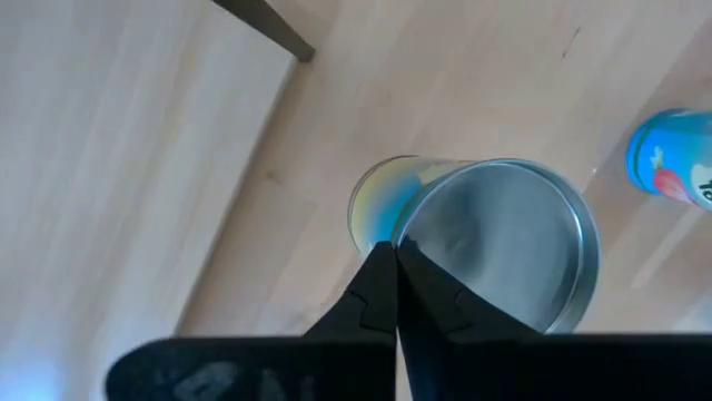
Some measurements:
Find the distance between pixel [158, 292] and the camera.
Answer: 28.3 centimeters
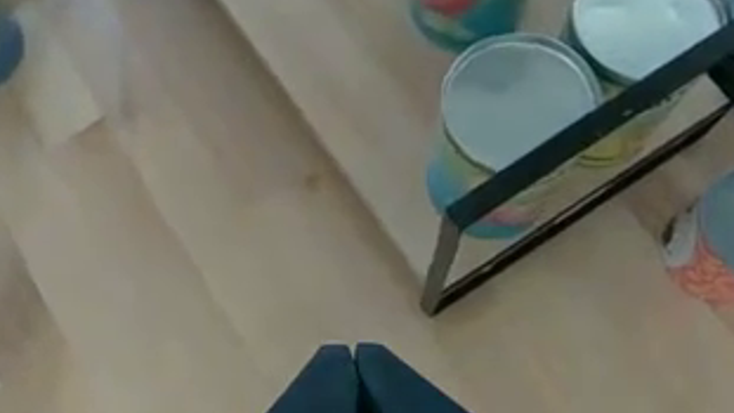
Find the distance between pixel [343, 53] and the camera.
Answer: 46.3 centimeters
